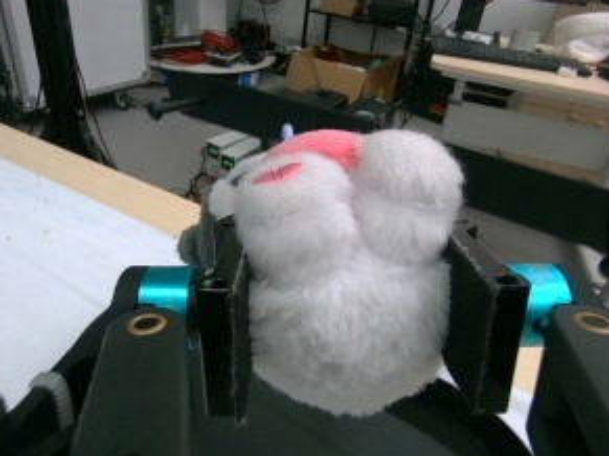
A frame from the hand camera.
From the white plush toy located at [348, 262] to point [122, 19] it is 2588 millimeters.
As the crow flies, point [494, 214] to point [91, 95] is 2482 millimeters.
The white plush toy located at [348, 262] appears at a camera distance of 85 millimeters.
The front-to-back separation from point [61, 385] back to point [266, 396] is 240 millimeters.
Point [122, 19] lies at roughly 2259 millimeters from the camera.
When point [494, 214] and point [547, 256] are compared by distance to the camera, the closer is point [494, 214].
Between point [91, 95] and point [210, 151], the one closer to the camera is point [210, 151].
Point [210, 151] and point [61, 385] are 1837 millimeters apart.
